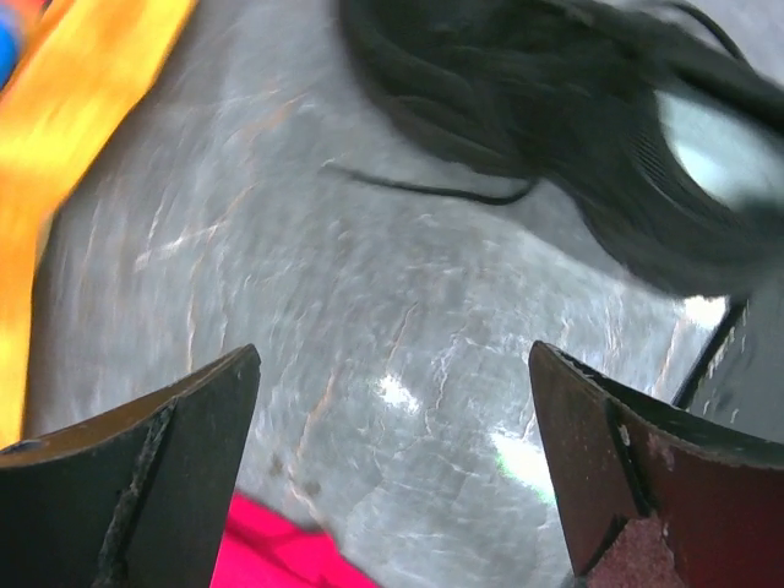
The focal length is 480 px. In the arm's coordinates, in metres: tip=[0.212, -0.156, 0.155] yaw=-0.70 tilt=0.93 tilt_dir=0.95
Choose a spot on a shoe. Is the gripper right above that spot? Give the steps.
Shoe: at (597, 98)
Spot straight below the gripper: (424, 337)
Gap right in the image ≈ 0.078 m
Gap up in the image ≈ 0.100 m
Image right, in the arm's axes = (cos(yaw), sin(yaw)) = (cos(-0.70), sin(-0.70)) = (0.765, -0.644)
Image up, in the arm's axes = (-sin(yaw), cos(yaw)) = (0.644, 0.765)
Move = gap right × image right + gap up × image up = 0.078 × (0.765, -0.644) + 0.100 × (0.644, 0.765) = (0.124, 0.026) m
Goal = tip + move = (0.212, -0.156) + (0.124, 0.026) = (0.336, -0.130) m
Length of the move = √(0.124² + 0.026²) = 0.127 m
Lined up (within 0.02 m)? 0.127 ≥ 0.02, so no
